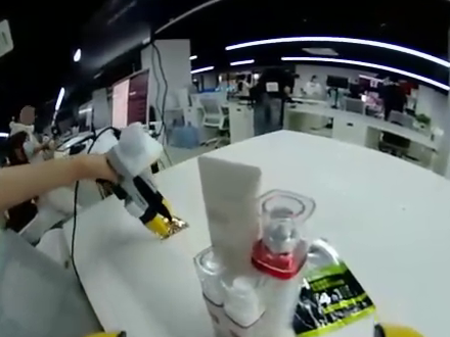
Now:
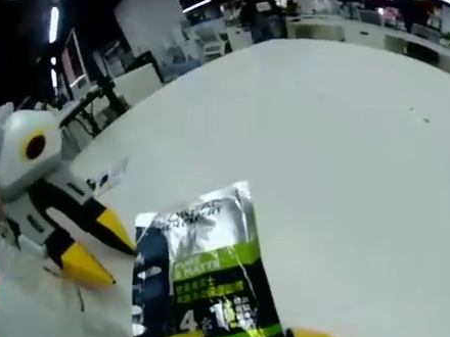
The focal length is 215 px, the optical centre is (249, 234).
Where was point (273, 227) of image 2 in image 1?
[347, 258]
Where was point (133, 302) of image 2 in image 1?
hidden
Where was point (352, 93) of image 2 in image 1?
[361, 191]
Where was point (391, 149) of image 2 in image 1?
[387, 226]
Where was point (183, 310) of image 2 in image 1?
[318, 293]
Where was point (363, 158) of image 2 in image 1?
[376, 230]
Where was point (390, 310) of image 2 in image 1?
[402, 287]
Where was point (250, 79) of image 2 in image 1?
[291, 170]
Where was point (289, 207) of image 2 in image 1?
[351, 251]
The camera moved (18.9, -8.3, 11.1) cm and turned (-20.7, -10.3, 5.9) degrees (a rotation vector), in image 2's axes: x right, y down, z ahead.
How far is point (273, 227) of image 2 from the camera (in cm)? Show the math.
In image 1: (347, 258)
Lens distortion: too large to triangulate
Depth by eye ≈ 16.3 cm
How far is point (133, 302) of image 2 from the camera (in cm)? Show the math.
In image 1: hidden, so can't triangulate
Depth by eye ≈ 15.7 cm
